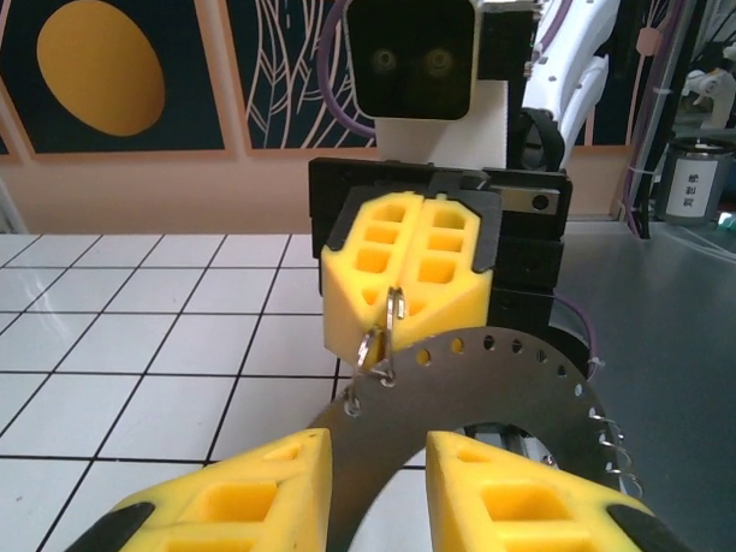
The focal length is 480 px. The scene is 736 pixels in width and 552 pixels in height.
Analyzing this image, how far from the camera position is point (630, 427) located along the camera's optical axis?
1.349 ft

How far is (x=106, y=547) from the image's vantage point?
0.056 m

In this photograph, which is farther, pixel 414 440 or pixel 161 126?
pixel 161 126

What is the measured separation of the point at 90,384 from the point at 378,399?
46.2cm

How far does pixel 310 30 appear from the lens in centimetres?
62.7

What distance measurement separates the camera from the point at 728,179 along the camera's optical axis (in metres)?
0.689

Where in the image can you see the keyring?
(387, 373)

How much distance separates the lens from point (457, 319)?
130 millimetres

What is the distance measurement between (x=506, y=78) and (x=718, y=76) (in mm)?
1077

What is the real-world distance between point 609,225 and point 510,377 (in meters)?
0.650

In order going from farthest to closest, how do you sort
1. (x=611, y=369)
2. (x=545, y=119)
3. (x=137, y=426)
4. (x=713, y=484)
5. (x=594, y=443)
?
(x=611, y=369), (x=137, y=426), (x=713, y=484), (x=545, y=119), (x=594, y=443)

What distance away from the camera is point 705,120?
3.276ft

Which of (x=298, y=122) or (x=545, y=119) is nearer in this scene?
(x=545, y=119)

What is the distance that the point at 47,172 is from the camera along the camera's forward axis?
0.764 metres

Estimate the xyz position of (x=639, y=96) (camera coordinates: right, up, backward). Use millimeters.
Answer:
(369, 244, -642)

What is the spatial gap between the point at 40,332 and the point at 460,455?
616 mm

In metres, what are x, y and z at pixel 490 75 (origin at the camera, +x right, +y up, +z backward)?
(0.041, 0.068, -0.161)

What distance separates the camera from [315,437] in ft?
0.278
